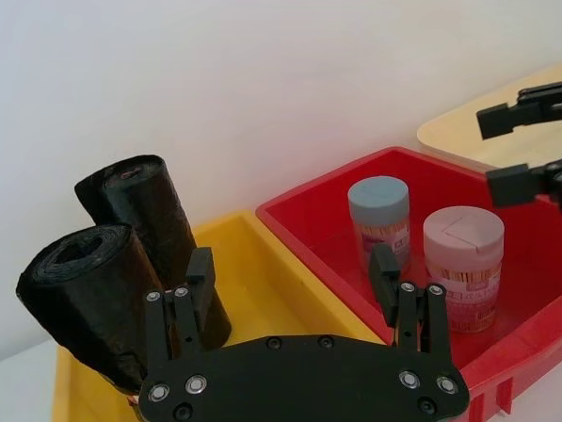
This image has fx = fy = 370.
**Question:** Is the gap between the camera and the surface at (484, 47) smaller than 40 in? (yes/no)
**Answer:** Yes.

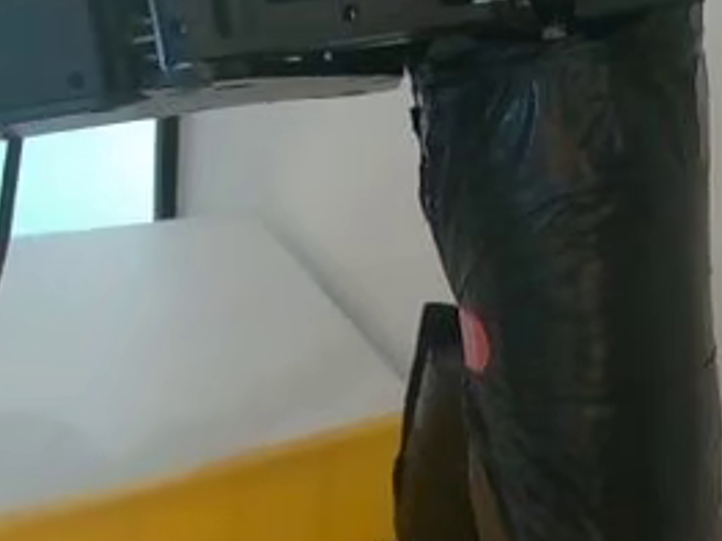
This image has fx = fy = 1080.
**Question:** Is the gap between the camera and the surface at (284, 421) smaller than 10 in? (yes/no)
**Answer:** No.

